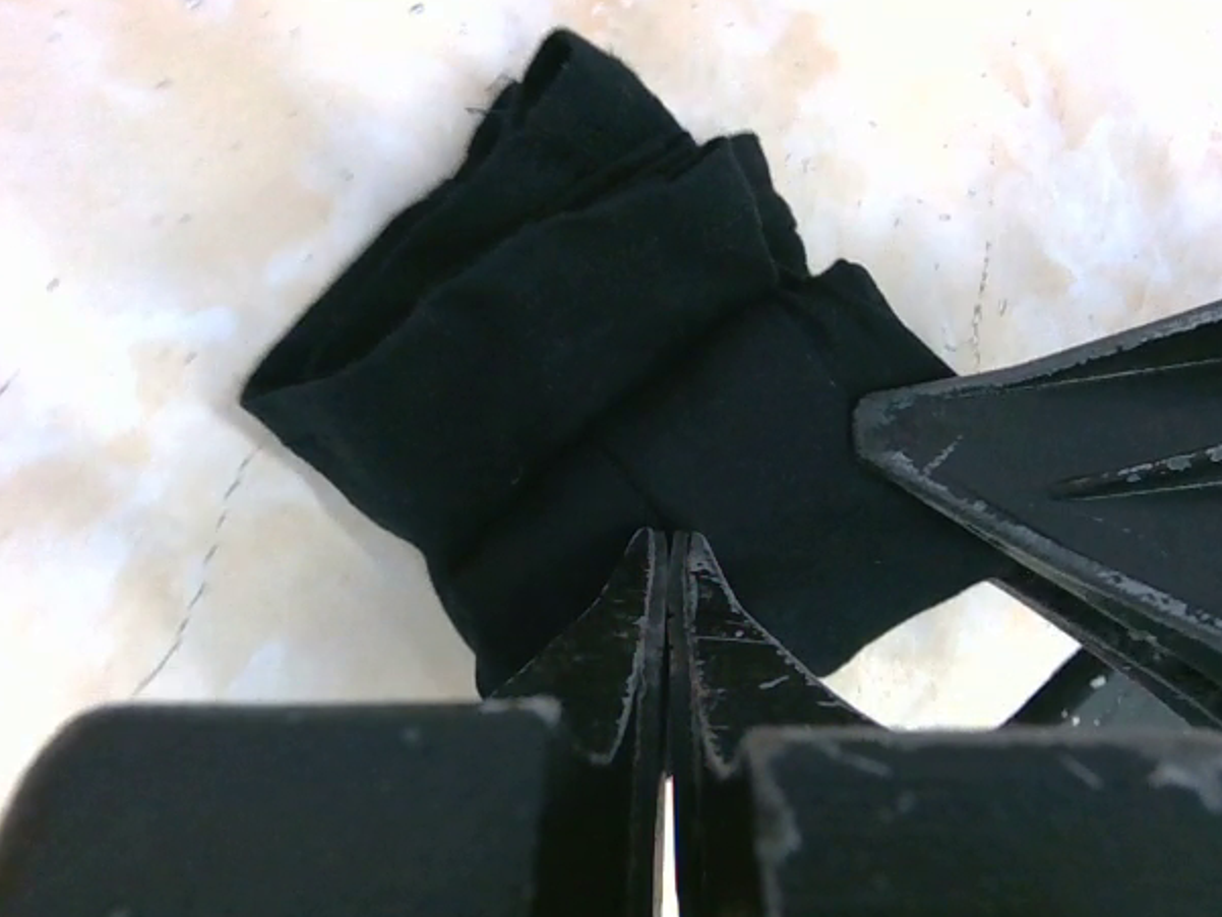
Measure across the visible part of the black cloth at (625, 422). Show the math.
True span ≈ 11.1 cm
Opposite edges: (433, 193), (831, 668)
Apparent span = √((831 - 433)² + (668 - 193)²) = 620 px
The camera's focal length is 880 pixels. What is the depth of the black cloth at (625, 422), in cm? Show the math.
Depth = focal length × true span / apparent span = 880 × 11.1 / 620 = 15.8 cm
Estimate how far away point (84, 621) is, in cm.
14.6
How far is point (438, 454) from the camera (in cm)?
14.9
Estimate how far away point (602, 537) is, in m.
0.151
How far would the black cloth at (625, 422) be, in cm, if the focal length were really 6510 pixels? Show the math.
Depth = focal length × true span / apparent span = 6510 × 11.1 / 620 = 116.5 cm
